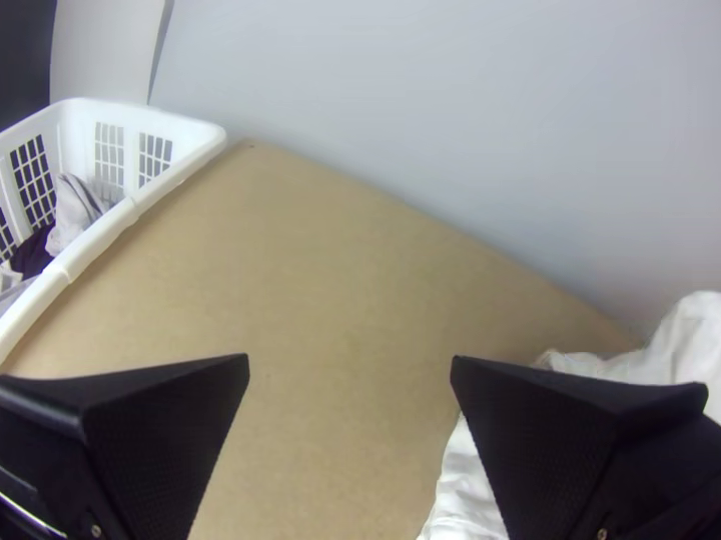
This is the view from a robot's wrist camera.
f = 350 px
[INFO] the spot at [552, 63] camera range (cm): 47.7
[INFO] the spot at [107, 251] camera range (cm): 26.2
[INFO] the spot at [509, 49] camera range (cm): 48.7
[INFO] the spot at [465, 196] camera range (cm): 68.4
